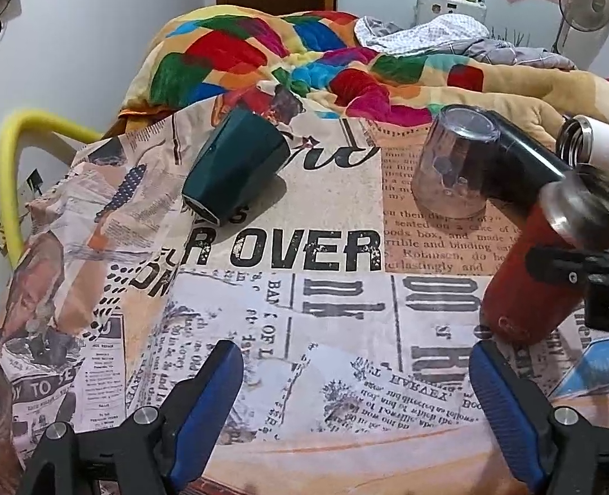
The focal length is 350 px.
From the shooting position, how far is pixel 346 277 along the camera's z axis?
10.26 inches

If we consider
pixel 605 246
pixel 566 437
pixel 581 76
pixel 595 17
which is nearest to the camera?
pixel 566 437

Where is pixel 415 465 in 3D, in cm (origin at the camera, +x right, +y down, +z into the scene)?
(6.1, 13.0, 16.8)

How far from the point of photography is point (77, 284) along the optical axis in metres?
0.35

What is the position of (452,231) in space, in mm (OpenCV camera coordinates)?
(128, -14, 280)

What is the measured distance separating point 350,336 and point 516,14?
2347mm

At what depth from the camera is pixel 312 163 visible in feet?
1.16

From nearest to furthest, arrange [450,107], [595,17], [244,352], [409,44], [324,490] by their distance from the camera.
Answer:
[324,490], [244,352], [450,107], [409,44], [595,17]

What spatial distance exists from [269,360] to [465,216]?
0.21 metres

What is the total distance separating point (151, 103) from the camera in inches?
26.53

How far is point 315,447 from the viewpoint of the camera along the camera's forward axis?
18.3 centimetres

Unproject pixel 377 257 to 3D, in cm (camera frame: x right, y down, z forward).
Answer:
(5.7, 0.8, 26.8)

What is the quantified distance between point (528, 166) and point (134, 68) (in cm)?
195.7

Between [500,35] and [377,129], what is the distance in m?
1.93

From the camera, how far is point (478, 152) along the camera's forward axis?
0.24 meters

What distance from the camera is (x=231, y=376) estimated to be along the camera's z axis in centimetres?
10.6

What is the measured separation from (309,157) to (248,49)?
1.528 ft

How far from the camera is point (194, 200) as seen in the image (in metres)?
0.27

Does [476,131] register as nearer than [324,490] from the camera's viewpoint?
No

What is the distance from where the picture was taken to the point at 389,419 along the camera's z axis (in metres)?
0.19

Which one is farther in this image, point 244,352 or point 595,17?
point 595,17

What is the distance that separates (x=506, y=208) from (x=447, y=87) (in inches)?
18.95
